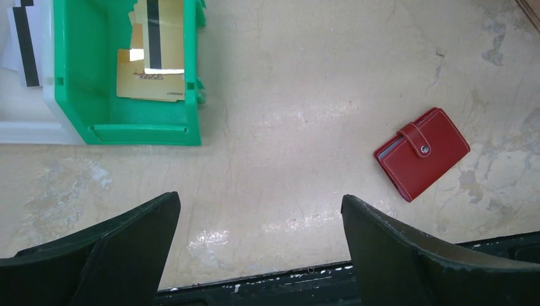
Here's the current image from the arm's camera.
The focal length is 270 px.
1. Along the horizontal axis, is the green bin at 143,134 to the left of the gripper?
Yes.
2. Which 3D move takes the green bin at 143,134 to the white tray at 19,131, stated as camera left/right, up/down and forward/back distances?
Left 12.2 cm, up 0.3 cm and back 1.0 cm.
